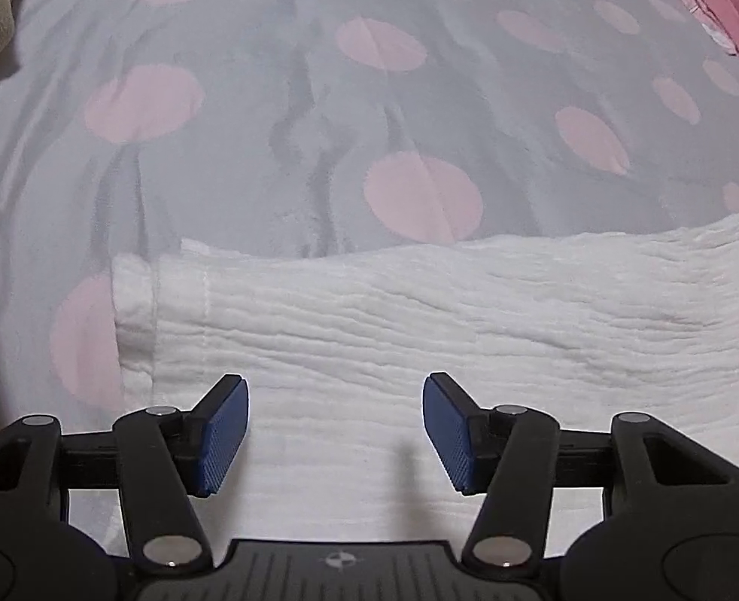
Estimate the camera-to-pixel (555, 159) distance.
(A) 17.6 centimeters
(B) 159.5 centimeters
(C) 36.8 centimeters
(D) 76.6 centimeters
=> (C) 36.8 centimeters
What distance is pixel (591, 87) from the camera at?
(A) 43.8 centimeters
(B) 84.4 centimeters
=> (A) 43.8 centimeters
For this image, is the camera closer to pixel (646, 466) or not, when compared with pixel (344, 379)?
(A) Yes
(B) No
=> (A) Yes
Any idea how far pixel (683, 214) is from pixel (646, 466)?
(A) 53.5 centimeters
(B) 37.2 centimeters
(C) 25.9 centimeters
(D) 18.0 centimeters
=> (B) 37.2 centimeters
